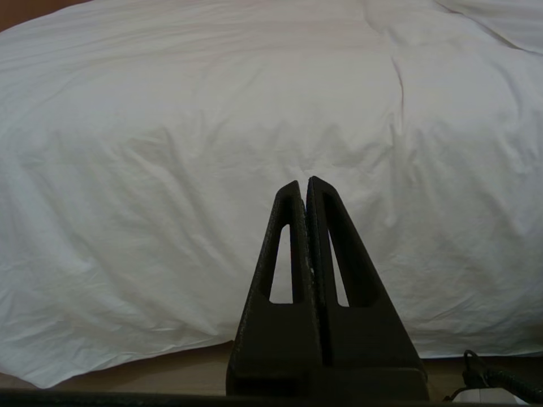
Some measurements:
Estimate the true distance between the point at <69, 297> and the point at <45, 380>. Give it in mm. 171 mm
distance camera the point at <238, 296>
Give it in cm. 54.7 cm
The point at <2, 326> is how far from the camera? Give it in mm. 571 mm
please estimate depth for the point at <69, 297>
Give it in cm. 55.6 cm
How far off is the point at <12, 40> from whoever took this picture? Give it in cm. 78.8 cm
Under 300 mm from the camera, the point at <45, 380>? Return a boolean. False
